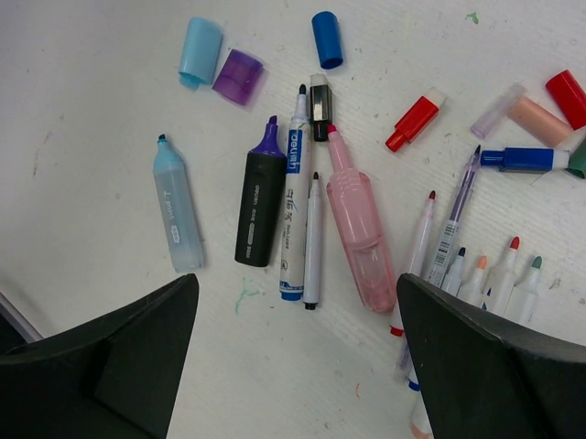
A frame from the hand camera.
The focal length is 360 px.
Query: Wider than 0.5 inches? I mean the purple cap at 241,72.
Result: Yep
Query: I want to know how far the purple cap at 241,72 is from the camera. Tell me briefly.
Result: Approximately 9.4 inches.
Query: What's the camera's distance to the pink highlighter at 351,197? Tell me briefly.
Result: 8.5 inches or so.
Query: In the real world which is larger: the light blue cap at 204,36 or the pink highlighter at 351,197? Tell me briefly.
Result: In real life, the pink highlighter.
